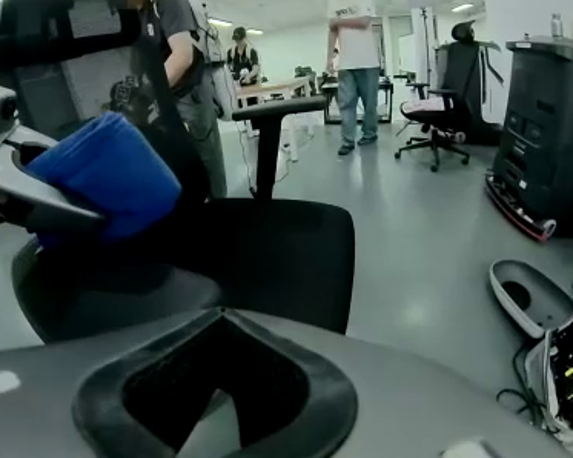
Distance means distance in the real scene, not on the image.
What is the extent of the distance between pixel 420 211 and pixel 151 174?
5.389ft

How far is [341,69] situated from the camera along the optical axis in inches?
84.13

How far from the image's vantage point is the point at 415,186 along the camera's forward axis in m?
1.70

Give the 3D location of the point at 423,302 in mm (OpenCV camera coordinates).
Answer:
(606, 325, 1003)

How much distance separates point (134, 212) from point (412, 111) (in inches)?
85.33

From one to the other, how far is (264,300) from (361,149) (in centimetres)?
231.2

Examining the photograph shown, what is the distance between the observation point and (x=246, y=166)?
2.37 m

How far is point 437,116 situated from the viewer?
1698mm

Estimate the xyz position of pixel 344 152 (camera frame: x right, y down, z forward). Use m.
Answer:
(0.613, -0.753, 2.325)

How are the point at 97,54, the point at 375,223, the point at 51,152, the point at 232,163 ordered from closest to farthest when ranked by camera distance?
the point at 51,152 → the point at 97,54 → the point at 375,223 → the point at 232,163

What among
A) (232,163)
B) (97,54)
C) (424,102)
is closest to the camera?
(97,54)

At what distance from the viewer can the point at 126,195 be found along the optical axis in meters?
0.14

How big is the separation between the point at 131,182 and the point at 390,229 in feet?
4.70

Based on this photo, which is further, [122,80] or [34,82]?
[122,80]

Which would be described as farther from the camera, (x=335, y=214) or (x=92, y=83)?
(x=335, y=214)

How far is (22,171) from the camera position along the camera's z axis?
0.294ft

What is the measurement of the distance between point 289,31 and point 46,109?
753.7 cm

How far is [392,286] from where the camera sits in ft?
3.56

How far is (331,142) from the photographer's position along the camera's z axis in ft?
8.78

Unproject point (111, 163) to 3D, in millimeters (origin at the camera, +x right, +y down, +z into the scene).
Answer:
(-116, -42, 123)

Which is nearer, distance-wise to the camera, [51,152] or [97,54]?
[51,152]

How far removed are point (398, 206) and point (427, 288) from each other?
0.64 metres

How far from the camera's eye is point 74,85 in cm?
29.2
